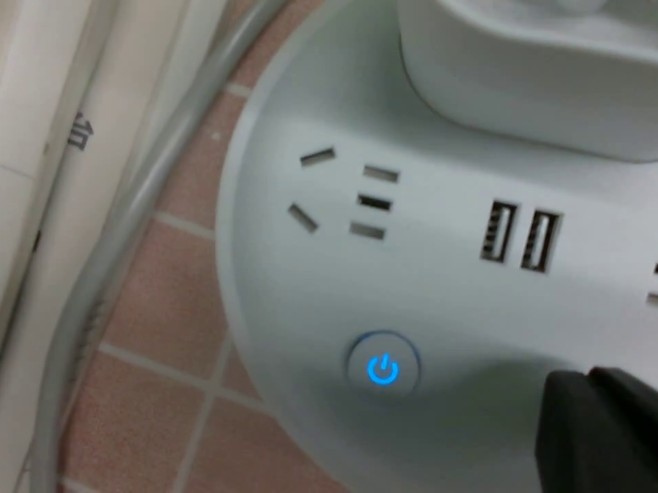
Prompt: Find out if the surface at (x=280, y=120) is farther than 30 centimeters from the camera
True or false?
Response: false

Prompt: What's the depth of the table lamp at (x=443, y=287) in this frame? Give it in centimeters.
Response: about 12.8 centimeters

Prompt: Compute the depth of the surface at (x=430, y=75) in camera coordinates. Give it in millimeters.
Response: about 108 millimeters

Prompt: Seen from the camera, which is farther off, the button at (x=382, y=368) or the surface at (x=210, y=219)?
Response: the surface at (x=210, y=219)

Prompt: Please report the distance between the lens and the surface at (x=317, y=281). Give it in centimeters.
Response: about 13.2 centimeters

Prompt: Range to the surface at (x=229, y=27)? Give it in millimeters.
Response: about 163 millimeters

